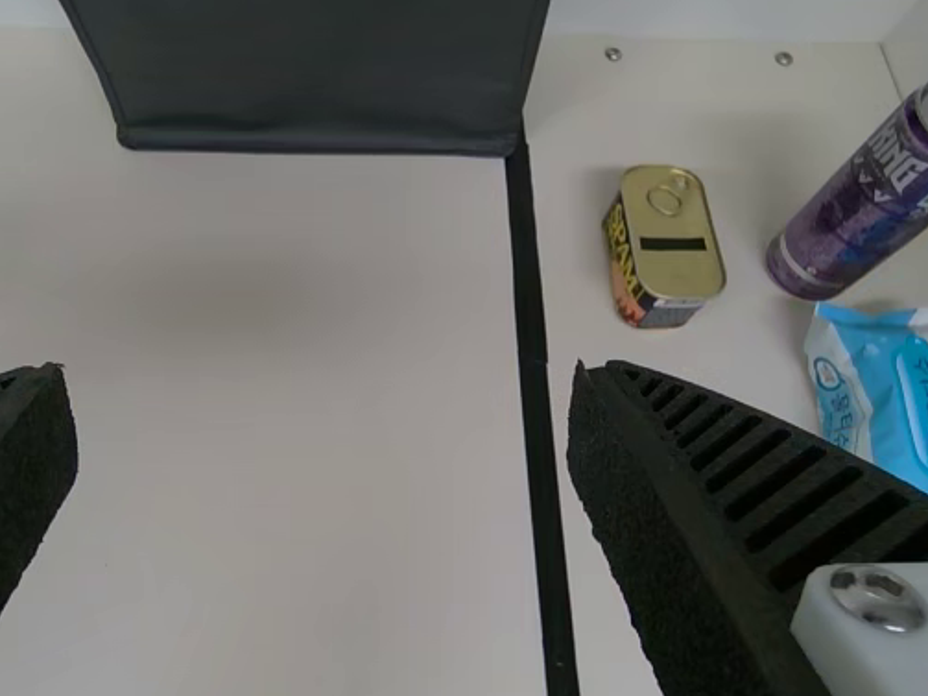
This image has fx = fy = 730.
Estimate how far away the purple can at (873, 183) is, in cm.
40.4
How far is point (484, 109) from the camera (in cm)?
50.5
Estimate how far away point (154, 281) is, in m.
0.493
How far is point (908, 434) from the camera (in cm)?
39.7
